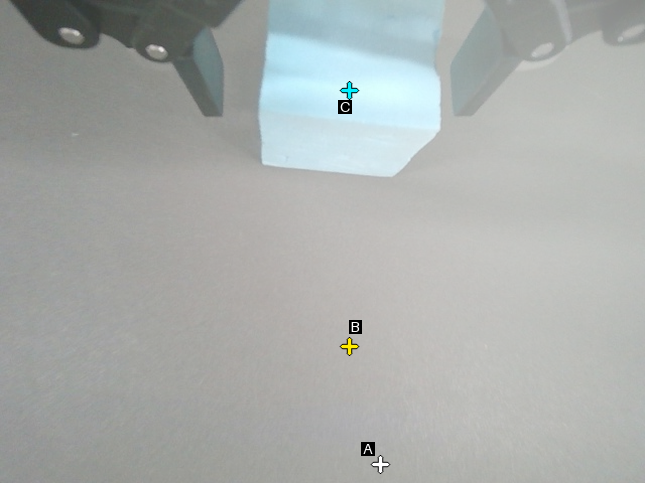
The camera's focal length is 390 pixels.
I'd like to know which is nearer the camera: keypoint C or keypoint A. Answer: Keypoint C
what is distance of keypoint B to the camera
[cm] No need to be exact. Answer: 17 cm
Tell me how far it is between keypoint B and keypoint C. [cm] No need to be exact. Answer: 11 cm
